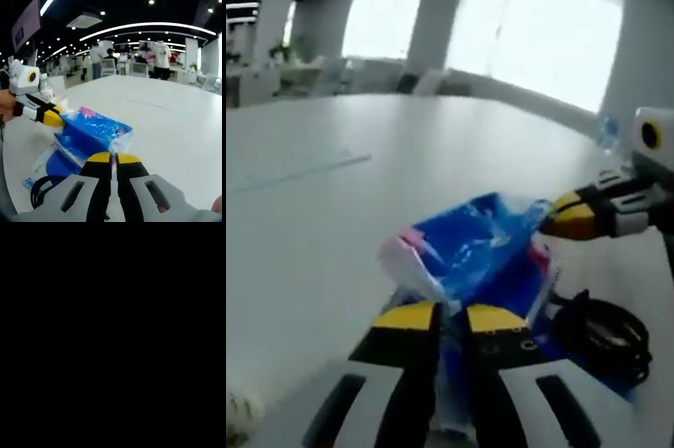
Checking: how far is the point at (304, 141) from my camera right now? Tell me briefly.
Depth: 0.43 metres.

For the white table at pixel (296, 237) and the blue plastic tissue pack at pixel (474, 251), which is farther from the camera? Answer in a sentence.
My answer is the white table.

what is distance between the white table at pixel (296, 237) and the blue plastic tissue pack at pixel (474, 251)
Answer in a sentence.
They're about 0.19 metres apart.

In this image, which is closer: the point at (279, 34) or the point at (642, 56)? Answer in a sentence.
That's the point at (642, 56).

The point at (459, 89) vs the point at (625, 31): is the first one nearer the camera? True or false?
false

From this vantage point, how far off is the point at (320, 277)? Answer in a sentence.
The point at (320, 277) sits about 0.20 metres away.

